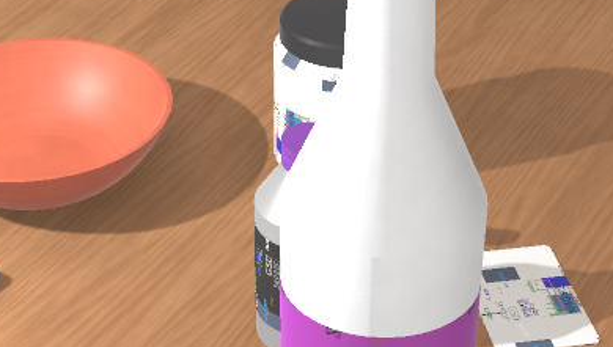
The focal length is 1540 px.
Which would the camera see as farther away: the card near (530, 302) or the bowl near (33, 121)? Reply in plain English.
It's the bowl.
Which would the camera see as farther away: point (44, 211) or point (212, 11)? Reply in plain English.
It's point (212, 11).
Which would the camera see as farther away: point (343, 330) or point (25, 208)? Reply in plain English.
It's point (25, 208).
